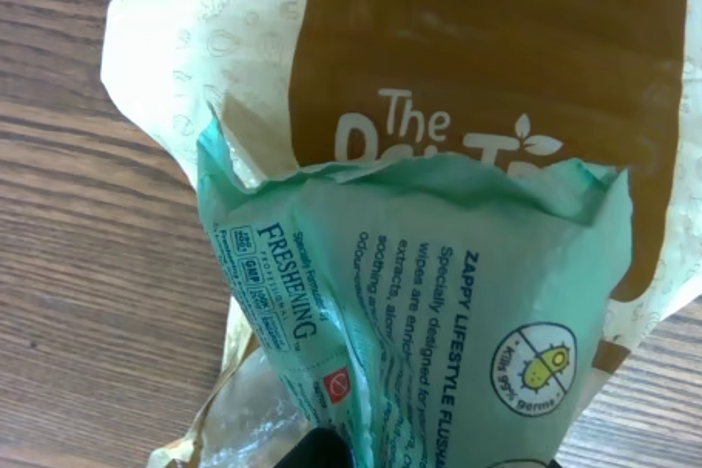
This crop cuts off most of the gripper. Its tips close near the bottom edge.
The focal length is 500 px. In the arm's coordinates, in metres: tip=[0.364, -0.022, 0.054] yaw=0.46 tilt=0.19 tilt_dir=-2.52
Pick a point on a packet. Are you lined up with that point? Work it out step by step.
Packet: pixel (425, 271)
Where the gripper would land: (416, 457)
Offset right in the picture ≈ 0.003 m
Offset up in the picture ≈ 0.043 m
Picture right, in the arm's axes = (cos(yaw), sin(yaw)) = (cos(0.46), sin(0.46)) = (0.896, 0.444)
Picture up, in the arm's axes = (-sin(yaw), cos(yaw)) = (-0.444, 0.896)
Move = offset right × picture right + offset up × picture up = 0.003 × (0.896, 0.444) + 0.043 × (-0.444, 0.896) = (-0.016, 0.040) m
New position = tip + move = (0.364, -0.022) + (-0.016, 0.040) = (0.348, 0.018) m
Length of the move = √((-0.016)² + 0.040²) = 0.043 m
Lined up (within 0.02 m)? 0.043 ≥ 0.02, so no
